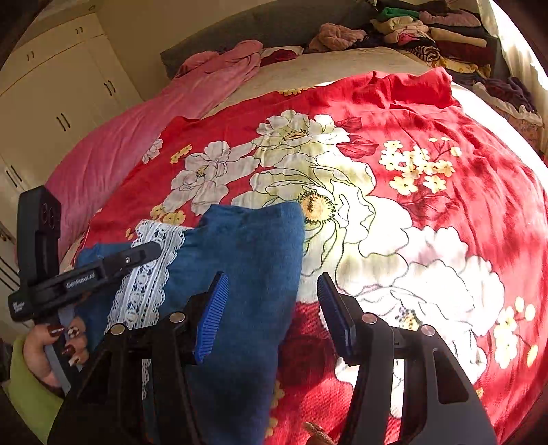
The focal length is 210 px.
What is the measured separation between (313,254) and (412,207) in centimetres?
10.1

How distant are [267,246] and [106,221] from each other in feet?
1.320

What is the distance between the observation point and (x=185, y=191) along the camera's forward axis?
0.947ft

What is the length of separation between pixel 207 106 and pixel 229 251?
711mm

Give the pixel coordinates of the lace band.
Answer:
[147,284]

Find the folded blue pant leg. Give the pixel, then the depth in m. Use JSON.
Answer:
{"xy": [247, 274], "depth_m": 0.153}

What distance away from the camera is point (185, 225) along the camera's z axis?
240 mm

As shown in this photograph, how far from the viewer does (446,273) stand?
110 millimetres

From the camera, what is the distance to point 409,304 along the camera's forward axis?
111mm

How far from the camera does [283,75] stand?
2.441ft

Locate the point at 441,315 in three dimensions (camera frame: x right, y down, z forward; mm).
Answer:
(112, 60, 96)

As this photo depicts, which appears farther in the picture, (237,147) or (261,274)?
(237,147)

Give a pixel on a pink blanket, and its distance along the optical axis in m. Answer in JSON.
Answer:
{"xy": [113, 150], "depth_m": 0.456}

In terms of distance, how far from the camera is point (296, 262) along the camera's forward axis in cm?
14.8

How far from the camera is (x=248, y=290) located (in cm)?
14.5

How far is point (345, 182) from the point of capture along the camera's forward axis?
20.4cm

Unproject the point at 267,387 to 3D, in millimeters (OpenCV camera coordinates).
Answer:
(-3, 99, 101)

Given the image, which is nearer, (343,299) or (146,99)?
(343,299)

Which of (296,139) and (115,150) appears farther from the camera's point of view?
(115,150)

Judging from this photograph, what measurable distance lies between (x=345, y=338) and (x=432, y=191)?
0.173m
